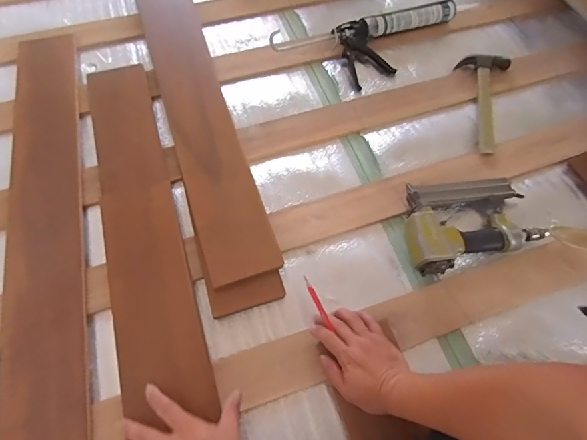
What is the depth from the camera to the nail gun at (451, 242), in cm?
71.9
